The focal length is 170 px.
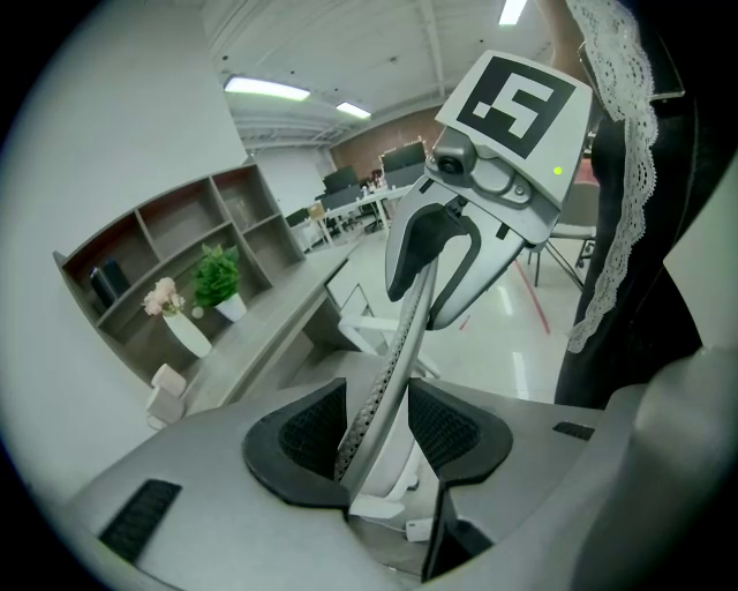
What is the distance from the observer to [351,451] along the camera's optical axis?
75 mm

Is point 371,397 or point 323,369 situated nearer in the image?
point 371,397

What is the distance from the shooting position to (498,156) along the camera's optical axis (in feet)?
0.25

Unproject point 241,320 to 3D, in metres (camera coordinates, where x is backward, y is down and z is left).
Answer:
(-0.582, 0.101, 0.508)

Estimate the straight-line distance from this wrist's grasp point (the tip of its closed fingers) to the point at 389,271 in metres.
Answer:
0.09

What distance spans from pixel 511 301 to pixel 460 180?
1.34 metres

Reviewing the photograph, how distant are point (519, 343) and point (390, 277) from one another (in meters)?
1.10

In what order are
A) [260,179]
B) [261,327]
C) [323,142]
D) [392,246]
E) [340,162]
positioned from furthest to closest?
1. [340,162]
2. [323,142]
3. [260,179]
4. [261,327]
5. [392,246]

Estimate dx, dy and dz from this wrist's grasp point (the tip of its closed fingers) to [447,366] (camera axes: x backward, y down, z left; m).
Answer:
(-0.787, 0.355, -0.421)

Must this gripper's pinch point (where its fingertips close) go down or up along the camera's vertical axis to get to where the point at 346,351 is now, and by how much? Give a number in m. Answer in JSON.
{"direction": "down", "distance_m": 0.251}

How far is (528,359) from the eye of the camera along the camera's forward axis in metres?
0.72

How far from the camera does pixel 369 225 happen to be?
385.5 centimetres

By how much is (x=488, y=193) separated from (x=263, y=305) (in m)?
0.73

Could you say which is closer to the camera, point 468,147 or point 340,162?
point 468,147

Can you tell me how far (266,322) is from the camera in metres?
0.49

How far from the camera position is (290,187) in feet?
12.24

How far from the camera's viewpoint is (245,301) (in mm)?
700

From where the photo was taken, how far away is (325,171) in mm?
4768

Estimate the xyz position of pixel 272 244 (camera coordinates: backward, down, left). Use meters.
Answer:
(-0.860, -0.276, 0.545)

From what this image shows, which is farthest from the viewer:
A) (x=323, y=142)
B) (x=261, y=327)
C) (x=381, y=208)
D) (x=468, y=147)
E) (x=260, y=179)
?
(x=323, y=142)

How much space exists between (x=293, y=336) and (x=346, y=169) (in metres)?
2.86

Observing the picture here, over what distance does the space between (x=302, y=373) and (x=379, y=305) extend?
944mm

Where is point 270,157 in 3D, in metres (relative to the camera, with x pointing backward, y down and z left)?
(-3.165, -3.273, 2.426)

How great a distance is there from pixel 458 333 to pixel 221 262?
125.4 centimetres

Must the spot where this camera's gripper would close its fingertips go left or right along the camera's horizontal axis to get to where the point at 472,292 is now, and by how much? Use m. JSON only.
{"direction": "right", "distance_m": 0.064}

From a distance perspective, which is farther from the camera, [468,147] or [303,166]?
[303,166]

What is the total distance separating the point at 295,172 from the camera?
12.603ft
